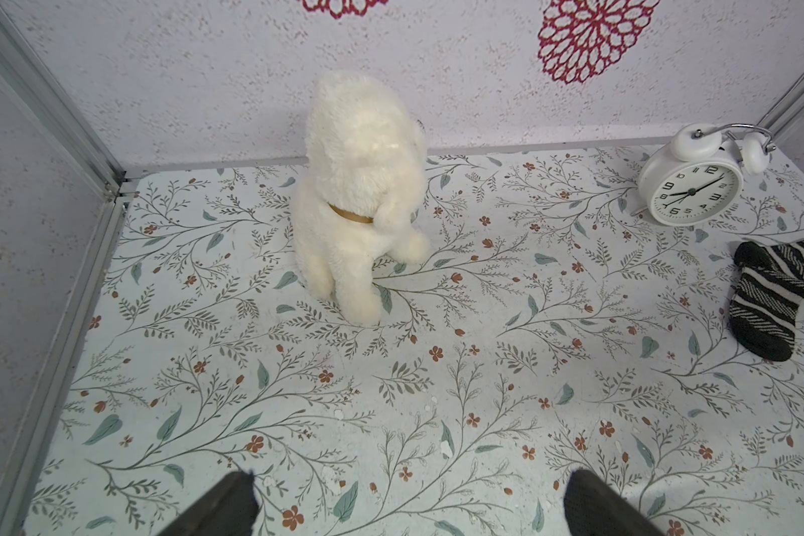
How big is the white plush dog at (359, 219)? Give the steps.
Real span ≈ 23.5 cm
Edge pixels: (355, 72), (362, 325)
Span in the image = √((362 − 355)² + (325 − 72)²) = 253 px
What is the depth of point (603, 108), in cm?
58.0
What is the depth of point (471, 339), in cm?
40.3
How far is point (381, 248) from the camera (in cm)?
35.4
